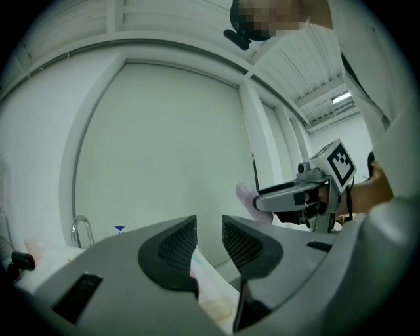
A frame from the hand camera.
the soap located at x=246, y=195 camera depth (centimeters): 15
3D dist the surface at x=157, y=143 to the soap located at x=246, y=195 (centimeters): 70
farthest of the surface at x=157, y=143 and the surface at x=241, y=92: surface at x=241, y=92
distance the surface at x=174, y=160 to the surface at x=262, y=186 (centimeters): 94
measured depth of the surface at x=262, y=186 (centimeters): 103
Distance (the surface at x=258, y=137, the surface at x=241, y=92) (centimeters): 81
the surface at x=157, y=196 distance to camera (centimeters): 59
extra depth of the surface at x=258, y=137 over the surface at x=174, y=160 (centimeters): 39
